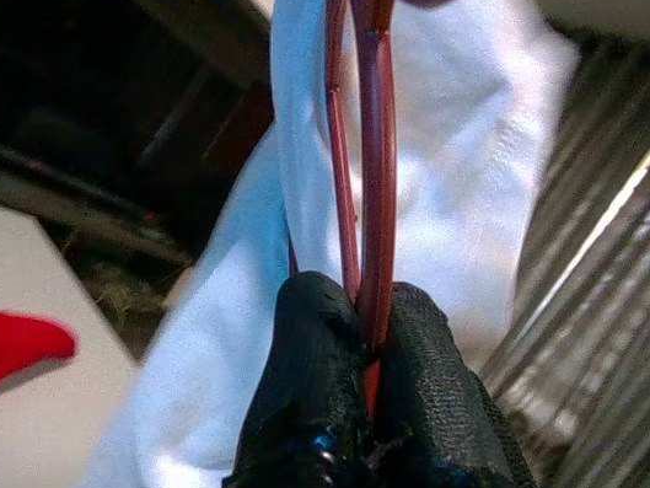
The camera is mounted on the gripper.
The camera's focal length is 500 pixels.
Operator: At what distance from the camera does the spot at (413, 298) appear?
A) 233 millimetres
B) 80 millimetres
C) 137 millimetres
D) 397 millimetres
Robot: B
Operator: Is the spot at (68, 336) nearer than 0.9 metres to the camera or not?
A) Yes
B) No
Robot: A
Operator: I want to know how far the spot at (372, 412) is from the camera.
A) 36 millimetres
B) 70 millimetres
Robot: B
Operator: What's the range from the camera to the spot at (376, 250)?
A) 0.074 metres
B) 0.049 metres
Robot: A
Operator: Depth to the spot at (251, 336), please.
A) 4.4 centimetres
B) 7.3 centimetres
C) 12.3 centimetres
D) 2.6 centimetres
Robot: C
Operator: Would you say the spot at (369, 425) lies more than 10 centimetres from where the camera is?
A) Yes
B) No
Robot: B
